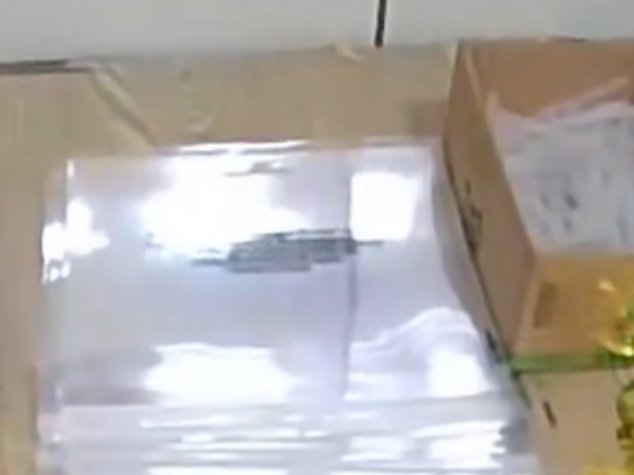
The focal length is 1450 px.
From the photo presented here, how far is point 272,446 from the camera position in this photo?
63.0 cm

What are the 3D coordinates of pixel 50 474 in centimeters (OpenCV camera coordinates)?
(-11.1, 9.8, 60.3)

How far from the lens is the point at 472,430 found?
2.107 ft

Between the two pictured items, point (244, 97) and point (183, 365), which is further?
point (244, 97)

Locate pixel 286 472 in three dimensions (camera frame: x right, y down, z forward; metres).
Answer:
(-0.013, 0.100, 0.619)

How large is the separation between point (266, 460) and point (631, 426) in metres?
0.166

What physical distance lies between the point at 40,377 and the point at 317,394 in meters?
0.124

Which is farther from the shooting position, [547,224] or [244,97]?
[244,97]

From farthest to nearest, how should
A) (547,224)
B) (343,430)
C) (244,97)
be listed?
(244,97)
(547,224)
(343,430)

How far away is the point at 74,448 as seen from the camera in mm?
618

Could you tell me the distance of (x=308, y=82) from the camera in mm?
868

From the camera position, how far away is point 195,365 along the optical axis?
0.666 metres

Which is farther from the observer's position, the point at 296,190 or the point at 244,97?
the point at 244,97

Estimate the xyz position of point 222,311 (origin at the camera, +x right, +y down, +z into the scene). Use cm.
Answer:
(-4.5, 3.6, 69.6)

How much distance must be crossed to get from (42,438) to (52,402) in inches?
0.83

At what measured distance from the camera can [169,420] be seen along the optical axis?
638 millimetres

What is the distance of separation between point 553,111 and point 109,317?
0.875 ft

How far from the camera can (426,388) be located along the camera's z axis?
660 millimetres

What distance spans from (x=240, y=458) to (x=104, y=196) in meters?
0.181

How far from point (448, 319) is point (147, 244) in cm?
15.3

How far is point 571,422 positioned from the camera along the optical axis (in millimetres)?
653

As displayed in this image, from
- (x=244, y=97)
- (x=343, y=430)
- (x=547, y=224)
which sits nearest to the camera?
(x=343, y=430)

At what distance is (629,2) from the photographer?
45.02 inches
